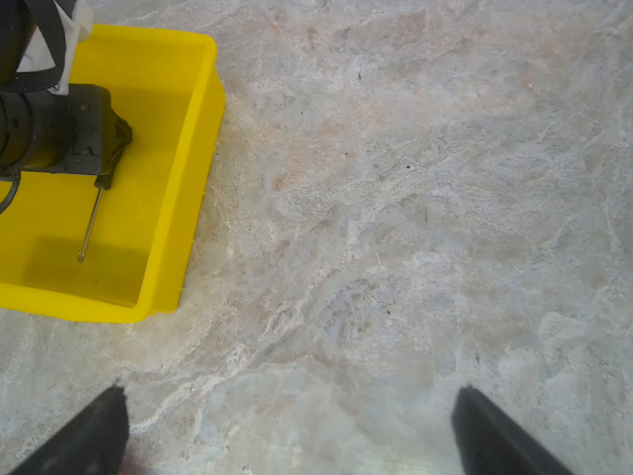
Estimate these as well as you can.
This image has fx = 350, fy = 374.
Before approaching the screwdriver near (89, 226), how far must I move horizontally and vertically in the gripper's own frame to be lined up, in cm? It's 20.0 centimetres left and 8.4 centimetres down in the gripper's frame.
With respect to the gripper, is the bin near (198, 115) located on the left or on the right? The bin near (198, 115)? left.
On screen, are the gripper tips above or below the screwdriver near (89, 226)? In the image, the gripper tips are below the screwdriver near (89, 226).
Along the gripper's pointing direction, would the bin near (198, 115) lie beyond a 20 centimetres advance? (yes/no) yes
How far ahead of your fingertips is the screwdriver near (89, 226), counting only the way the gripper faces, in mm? 242 millimetres from the fingertips.
